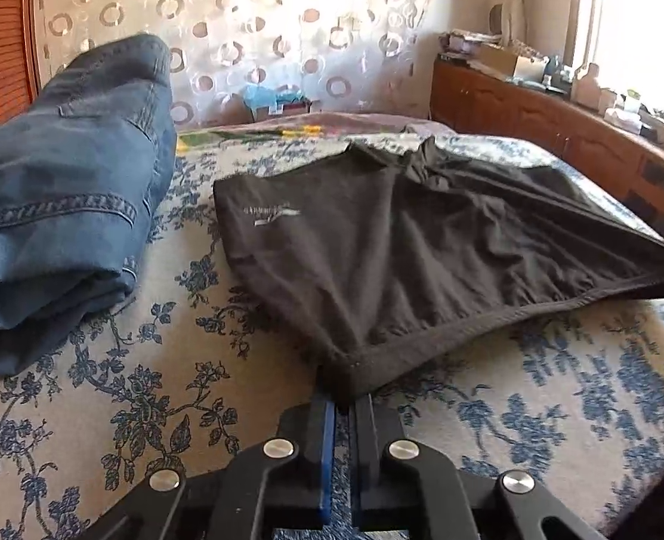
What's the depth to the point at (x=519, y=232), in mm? 272 millimetres.
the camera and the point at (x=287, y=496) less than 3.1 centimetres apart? Nope.
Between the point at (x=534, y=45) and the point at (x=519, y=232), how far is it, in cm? 212 centimetres.
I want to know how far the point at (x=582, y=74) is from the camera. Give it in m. 1.31 metres.
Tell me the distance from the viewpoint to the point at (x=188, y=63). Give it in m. 1.64 metres.
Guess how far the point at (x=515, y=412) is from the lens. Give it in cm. 16 centimetres.
